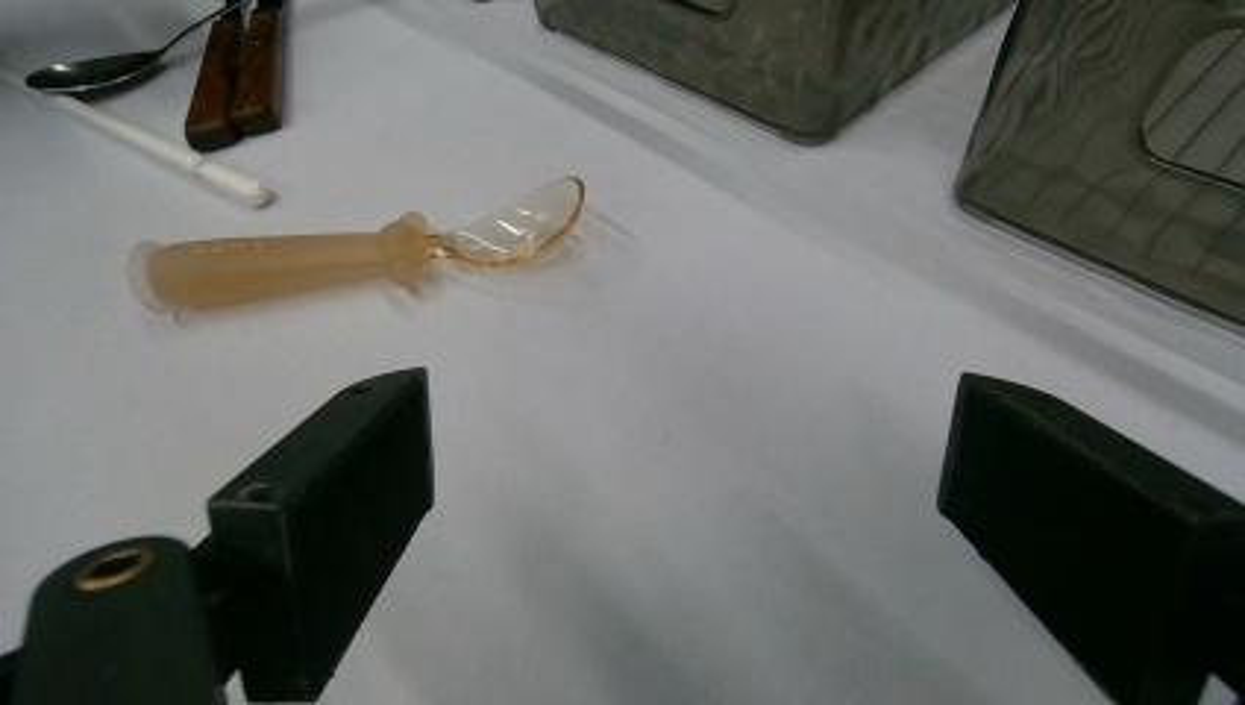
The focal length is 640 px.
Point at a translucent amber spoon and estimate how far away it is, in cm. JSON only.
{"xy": [204, 271], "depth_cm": 17.8}
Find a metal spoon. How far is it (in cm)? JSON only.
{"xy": [80, 77], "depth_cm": 27.5}
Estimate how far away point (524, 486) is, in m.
0.143
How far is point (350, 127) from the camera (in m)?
0.241
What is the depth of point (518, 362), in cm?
16.4
